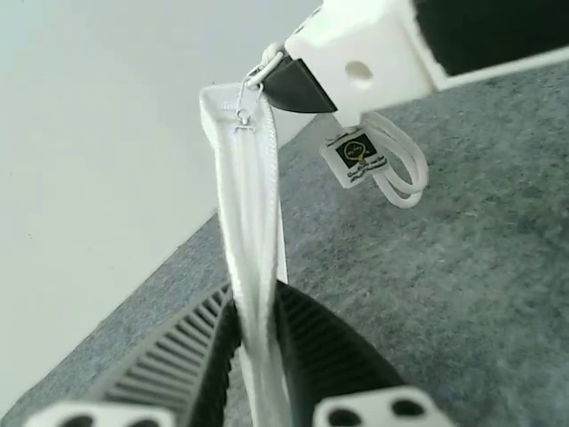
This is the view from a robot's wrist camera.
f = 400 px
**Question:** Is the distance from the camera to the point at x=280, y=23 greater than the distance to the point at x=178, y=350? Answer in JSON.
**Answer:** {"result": true}

